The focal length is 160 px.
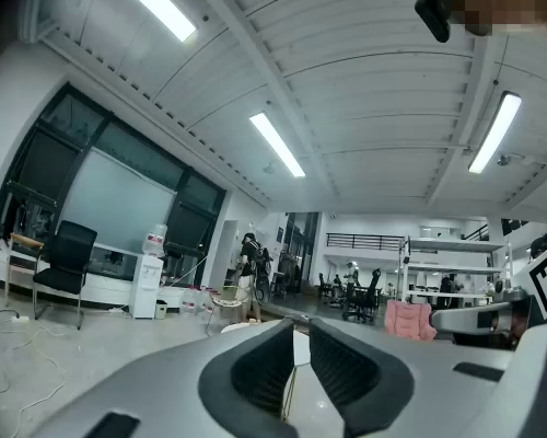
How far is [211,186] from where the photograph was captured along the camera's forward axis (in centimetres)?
358.1

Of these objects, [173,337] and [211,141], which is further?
[211,141]

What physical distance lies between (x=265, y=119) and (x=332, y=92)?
0.780m

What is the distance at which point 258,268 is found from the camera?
8.185ft

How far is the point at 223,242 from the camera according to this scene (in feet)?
10.343

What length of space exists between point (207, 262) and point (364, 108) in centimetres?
355.7

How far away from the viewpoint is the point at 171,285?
2.588m

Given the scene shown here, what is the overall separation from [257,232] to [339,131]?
2506 millimetres

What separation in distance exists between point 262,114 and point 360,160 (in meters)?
1.618

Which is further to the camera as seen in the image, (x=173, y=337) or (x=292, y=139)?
(x=292, y=139)

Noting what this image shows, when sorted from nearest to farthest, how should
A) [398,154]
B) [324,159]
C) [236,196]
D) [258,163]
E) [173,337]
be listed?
1. [173,337]
2. [398,154]
3. [324,159]
4. [258,163]
5. [236,196]

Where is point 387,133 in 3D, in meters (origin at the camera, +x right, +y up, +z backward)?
(1.392, 1.143, -1.694)

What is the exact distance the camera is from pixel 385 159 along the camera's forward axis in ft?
6.858

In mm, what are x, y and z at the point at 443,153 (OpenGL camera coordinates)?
(2280, 1005, -1519)

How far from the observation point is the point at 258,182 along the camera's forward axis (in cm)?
377.0

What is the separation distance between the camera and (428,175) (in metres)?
1.982

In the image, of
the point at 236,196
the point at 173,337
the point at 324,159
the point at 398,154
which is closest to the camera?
the point at 173,337

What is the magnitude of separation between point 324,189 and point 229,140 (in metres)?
2.063

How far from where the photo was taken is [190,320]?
7.207ft

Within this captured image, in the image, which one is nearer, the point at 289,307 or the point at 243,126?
the point at 243,126

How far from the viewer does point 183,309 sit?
7.648ft

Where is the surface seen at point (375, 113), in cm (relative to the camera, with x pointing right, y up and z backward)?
(111.4, 126.0, -153.2)

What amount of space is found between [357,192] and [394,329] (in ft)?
8.498
